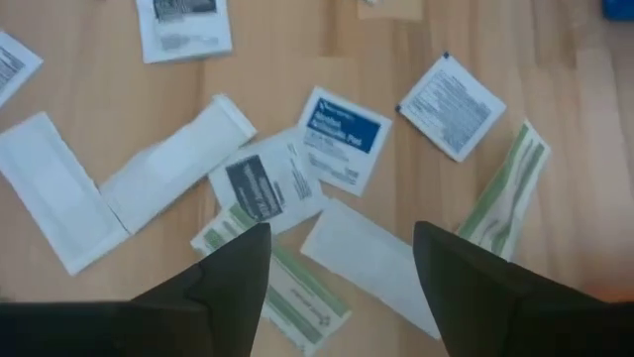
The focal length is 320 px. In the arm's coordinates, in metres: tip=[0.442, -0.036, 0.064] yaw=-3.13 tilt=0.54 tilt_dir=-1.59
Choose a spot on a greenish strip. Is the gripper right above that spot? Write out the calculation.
Greenish strip: pixel (291, 266)
Spot straight below the gripper: (331, 236)
Offset right in the image ≈ -0.022 m
Offset up in the image ≈ -0.016 m
Image right, in the arm's axes = (cos(yaw), sin(yaw)) = (cos(-3.13), sin(-3.13)) = (-1.000, -0.012)
Image up, in the arm's axes = (-sin(yaw), cos(yaw)) = (0.012, -1.000)
Move = offset right × image right + offset up × image up = -0.022 × (-1.000, -0.012) + (-0.016) × (0.012, -1.000) = (0.022, 0.016) m
Target = tip + move = (0.442, -0.036) + (0.022, 0.016) = (0.464, -0.020) m
Length of the move = √(0.022² + 0.016²) = 0.027 m
Lined up (within 0.02 m)? 0.027 ≥ 0.02, so no
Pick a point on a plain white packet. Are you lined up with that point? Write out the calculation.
Plain white packet: pixel (50, 179)
Spot straight below the gripper: (331, 236)
Offset right in the image ≈ -0.157 m
Offset up in the image ≈ 0.030 m
Image right, in the arm's axes = (cos(yaw), sin(yaw)) = (cos(-3.13), sin(-3.13)) = (-1.000, -0.012)
Image up, in the arm's axes = (-sin(yaw), cos(yaw)) = (0.012, -1.000)
Move = offset right × image right + offset up × image up = -0.157 × (-1.000, -0.012) + 0.030 × (0.012, -1.000) = (0.157, -0.028) m
Target = tip + move = (0.442, -0.036) + (0.157, -0.028) = (0.599, -0.064) m
Length of the move = √(0.157² + (-0.028)²) = 0.159 m
Lined up (within 0.02 m)? 0.159 ≥ 0.02, so no
